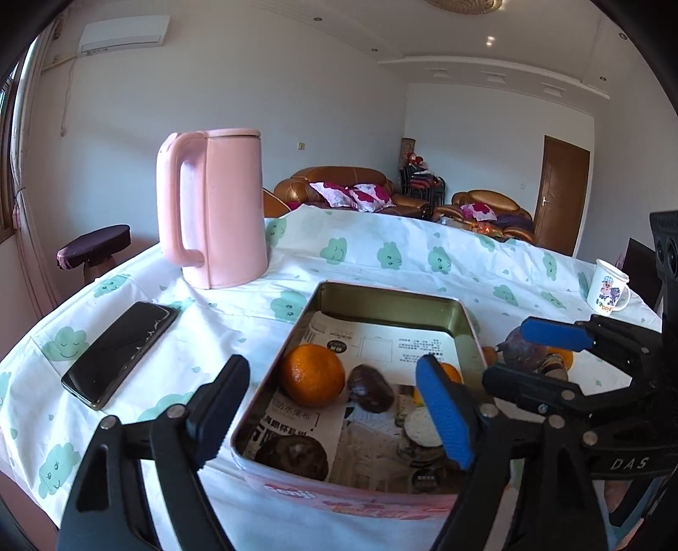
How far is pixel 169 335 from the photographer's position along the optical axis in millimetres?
231

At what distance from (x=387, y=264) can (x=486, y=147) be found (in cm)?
439.6

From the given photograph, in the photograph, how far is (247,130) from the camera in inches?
10.69

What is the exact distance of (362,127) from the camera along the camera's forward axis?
3235mm

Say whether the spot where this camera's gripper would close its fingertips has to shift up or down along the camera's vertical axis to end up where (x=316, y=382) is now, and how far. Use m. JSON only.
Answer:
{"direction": "down", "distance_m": 0.025}

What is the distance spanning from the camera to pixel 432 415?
3.50 inches

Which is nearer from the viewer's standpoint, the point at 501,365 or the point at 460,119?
the point at 501,365

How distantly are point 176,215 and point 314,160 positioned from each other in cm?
302.0

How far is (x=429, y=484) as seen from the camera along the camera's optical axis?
0.120m

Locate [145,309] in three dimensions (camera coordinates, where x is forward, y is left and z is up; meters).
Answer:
(0.254, 0.226, -0.024)

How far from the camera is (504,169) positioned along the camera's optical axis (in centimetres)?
318.6

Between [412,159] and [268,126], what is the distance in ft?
8.693

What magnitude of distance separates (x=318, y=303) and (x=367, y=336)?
0.061 meters

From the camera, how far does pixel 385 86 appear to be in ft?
10.610

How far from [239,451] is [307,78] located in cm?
335.3

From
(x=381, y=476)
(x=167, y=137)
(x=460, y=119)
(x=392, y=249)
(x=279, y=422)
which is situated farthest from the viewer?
(x=460, y=119)

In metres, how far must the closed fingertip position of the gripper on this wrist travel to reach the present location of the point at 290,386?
0.049

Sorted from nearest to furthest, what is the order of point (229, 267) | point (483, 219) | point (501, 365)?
1. point (501, 365)
2. point (229, 267)
3. point (483, 219)

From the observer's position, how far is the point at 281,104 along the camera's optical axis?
2.221 m

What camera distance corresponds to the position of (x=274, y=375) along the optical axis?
15.7cm

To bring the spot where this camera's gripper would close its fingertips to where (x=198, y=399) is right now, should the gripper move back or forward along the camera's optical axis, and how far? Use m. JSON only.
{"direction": "back", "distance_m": 0.056}

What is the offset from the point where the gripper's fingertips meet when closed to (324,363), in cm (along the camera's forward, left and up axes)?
(3.9, 0.5, -1.5)

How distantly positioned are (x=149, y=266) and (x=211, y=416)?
13.81 inches

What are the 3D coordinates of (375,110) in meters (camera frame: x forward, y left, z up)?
(3.289, -0.675, 2.793)

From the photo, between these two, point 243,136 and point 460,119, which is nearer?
point 243,136

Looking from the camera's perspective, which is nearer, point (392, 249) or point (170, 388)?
point (170, 388)

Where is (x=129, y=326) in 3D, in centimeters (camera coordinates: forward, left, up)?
(22.2, 22.6, -4.1)
